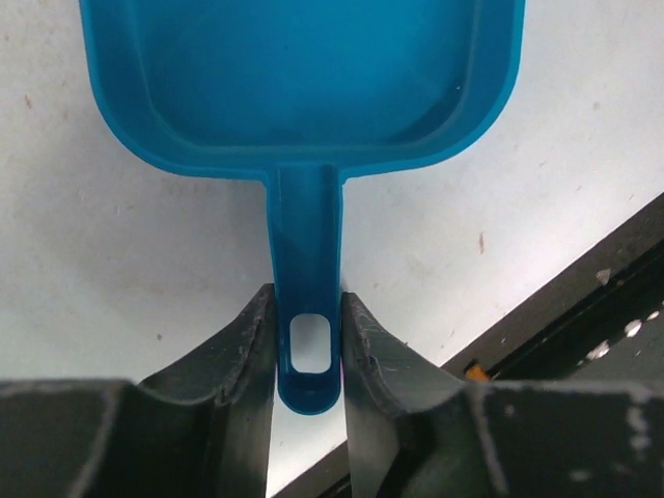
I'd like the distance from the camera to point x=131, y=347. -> approximately 15.7 cm
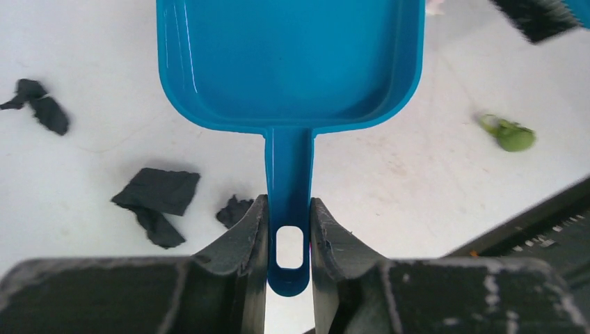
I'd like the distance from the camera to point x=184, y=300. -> approximately 3.2 cm
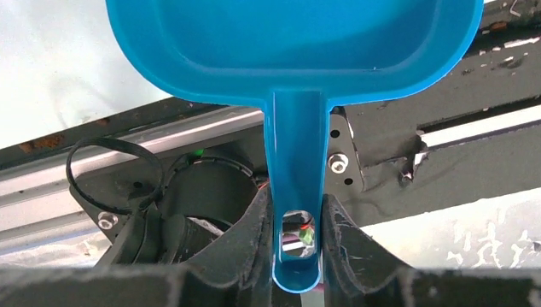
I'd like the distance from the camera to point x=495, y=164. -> approximately 24.6 cm
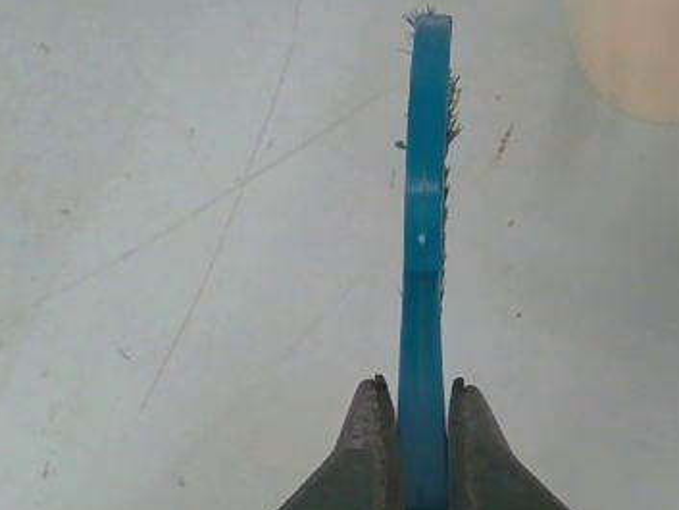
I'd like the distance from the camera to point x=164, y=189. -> approximately 40.4 cm
